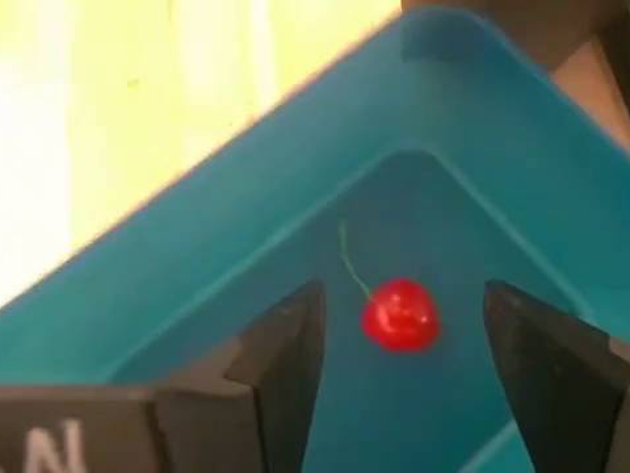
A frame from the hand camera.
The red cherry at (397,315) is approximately 2.9 cm in width.
